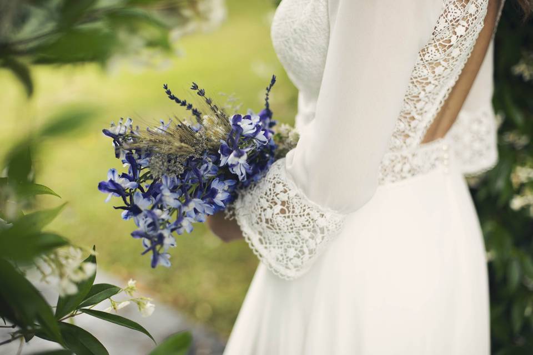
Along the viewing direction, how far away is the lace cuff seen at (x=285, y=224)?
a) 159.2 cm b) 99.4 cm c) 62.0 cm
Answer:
b)
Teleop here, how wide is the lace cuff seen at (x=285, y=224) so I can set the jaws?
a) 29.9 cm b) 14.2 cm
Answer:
b)
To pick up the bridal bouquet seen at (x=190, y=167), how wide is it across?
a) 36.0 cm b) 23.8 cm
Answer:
b)
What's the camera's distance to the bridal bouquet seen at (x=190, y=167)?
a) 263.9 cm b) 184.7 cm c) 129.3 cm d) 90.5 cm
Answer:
d)
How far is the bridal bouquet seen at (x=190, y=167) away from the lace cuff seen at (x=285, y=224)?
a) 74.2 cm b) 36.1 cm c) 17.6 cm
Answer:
c)
